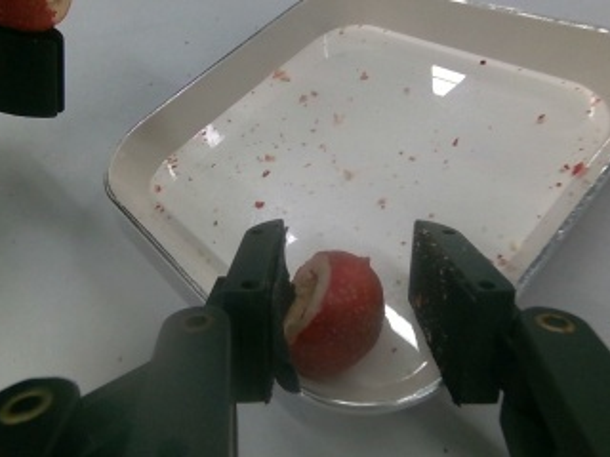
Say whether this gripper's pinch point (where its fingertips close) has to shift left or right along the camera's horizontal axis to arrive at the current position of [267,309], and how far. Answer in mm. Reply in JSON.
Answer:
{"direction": "left", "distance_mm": 17}

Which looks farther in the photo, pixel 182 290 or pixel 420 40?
pixel 420 40

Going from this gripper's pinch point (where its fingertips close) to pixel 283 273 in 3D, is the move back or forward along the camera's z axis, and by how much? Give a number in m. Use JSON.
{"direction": "back", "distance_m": 0.029}

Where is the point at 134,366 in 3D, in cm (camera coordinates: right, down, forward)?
(-5.0, 4.1, 12.3)

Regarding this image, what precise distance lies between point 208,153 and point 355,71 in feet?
0.238

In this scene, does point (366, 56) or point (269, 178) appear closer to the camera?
point (269, 178)

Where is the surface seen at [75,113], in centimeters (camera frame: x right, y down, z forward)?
(-12.5, -6.3, 22.7)

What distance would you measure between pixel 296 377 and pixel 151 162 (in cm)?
12.4

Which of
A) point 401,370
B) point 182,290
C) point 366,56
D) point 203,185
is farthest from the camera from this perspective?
point 366,56

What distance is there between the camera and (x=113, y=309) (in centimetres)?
14.4

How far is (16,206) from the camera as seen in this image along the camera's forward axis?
193 mm

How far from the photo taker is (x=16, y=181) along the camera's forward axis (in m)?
0.205

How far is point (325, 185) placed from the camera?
146 mm

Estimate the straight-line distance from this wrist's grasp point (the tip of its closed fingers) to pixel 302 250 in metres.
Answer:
0.024

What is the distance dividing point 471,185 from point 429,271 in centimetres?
5.9

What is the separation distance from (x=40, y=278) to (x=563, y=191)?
0.186 metres

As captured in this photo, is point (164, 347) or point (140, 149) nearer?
point (164, 347)

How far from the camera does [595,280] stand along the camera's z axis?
108 mm

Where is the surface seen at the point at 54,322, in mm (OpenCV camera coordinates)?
(-88, 33, 147)

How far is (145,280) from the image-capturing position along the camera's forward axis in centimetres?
14.7

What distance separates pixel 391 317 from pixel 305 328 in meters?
0.041

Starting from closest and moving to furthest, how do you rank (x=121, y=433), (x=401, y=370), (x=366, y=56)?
(x=121, y=433), (x=401, y=370), (x=366, y=56)

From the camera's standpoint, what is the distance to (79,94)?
9.37 inches

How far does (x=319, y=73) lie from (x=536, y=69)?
0.285 ft

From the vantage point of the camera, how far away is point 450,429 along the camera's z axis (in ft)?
0.320

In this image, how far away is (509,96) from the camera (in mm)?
148

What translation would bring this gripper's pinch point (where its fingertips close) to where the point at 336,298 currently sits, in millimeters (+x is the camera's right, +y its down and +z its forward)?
(-5, 7, -30)
